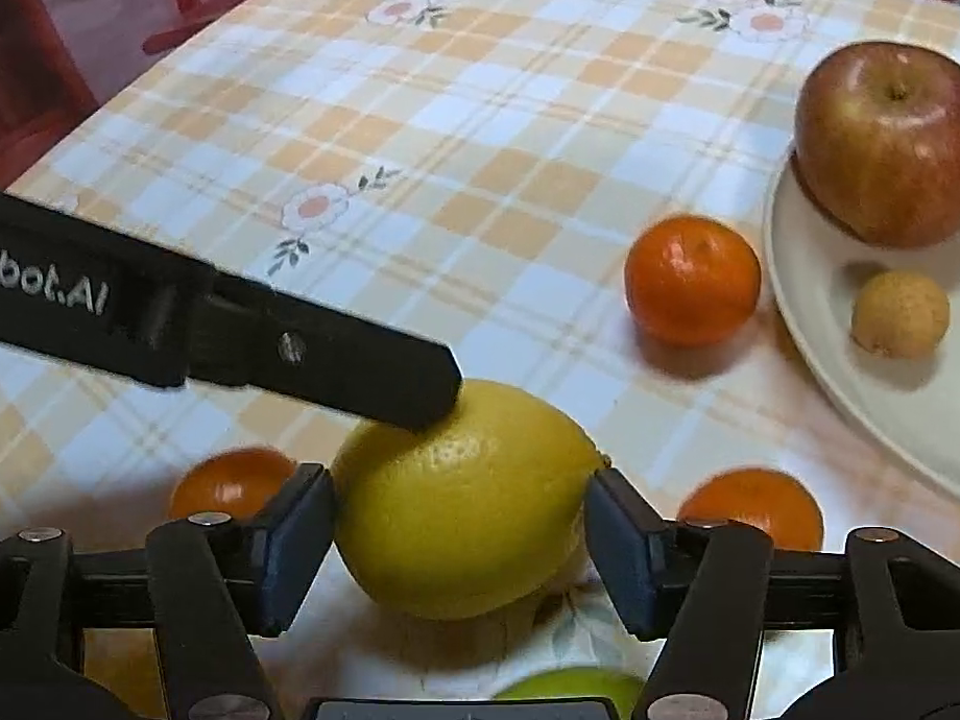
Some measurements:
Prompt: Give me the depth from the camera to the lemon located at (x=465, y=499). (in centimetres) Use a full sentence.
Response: From the viewpoint of this photo, the lemon located at (x=465, y=499) is 13.4 cm away.

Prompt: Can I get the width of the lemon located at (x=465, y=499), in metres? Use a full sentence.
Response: Side to side, the width of the lemon located at (x=465, y=499) is about 0.053 m.

